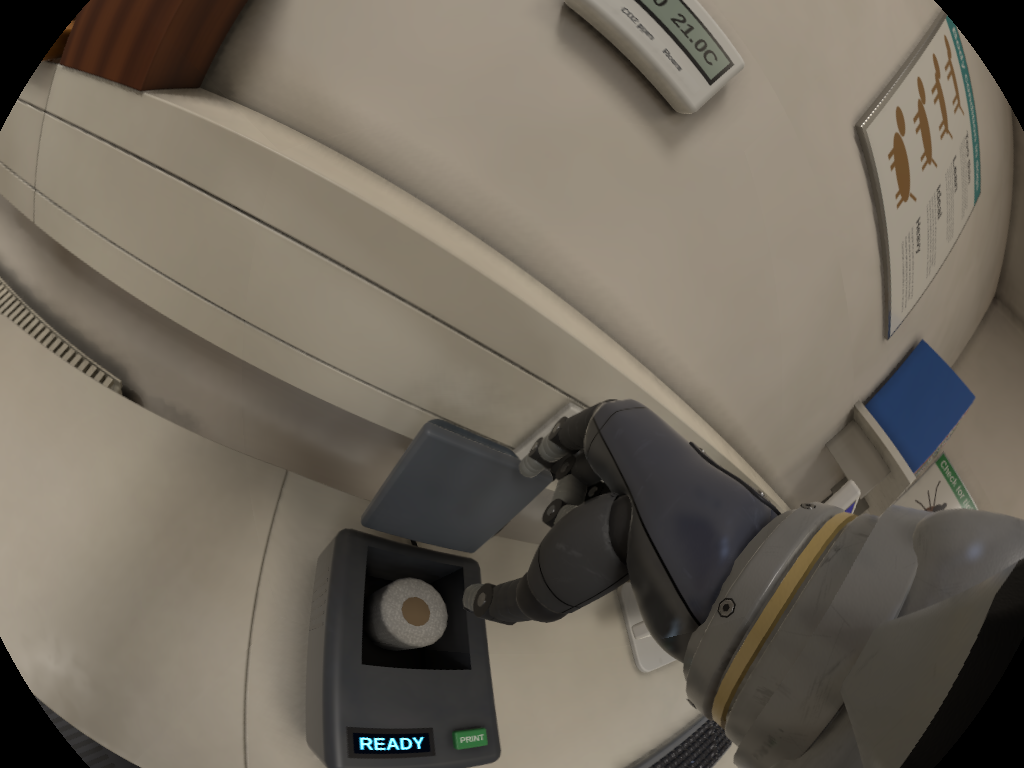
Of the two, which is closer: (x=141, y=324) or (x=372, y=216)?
(x=372, y=216)

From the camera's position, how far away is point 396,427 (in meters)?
0.30

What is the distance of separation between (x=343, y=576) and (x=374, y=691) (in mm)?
88

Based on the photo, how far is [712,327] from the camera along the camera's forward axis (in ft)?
1.20

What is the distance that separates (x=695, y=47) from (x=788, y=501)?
137.3 cm

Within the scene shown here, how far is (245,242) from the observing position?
0.17 metres

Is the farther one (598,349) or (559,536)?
(598,349)

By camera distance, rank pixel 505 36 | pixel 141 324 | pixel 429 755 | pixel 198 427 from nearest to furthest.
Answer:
pixel 429 755 → pixel 505 36 → pixel 141 324 → pixel 198 427

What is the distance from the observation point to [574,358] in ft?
0.90

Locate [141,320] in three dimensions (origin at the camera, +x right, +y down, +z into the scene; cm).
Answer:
(-46.3, -7.9, 24.3)

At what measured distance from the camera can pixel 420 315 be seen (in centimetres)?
23.1

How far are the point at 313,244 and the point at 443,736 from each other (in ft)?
1.15

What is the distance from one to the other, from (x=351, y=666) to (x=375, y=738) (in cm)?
5.5

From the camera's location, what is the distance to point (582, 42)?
0.17m

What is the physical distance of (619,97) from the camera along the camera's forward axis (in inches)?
7.85

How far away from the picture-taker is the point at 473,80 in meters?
0.18

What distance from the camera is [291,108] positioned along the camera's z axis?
0.17 metres

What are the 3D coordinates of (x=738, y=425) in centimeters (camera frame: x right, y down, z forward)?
(40.2, 7.4, 51.6)

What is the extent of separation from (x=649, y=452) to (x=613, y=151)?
257 mm

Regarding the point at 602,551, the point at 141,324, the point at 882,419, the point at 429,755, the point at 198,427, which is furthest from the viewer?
the point at 882,419

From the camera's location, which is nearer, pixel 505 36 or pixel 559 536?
pixel 559 536

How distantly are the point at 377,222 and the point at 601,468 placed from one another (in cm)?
18.4

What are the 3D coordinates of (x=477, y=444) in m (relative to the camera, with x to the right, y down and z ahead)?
(-0.023, 0.040, 0.223)
